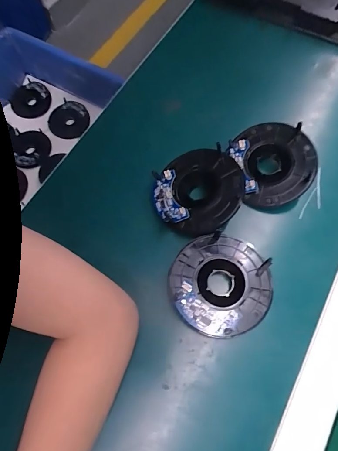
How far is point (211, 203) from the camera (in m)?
0.33
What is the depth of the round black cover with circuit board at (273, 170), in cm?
35.3
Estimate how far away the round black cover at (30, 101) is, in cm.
81.0
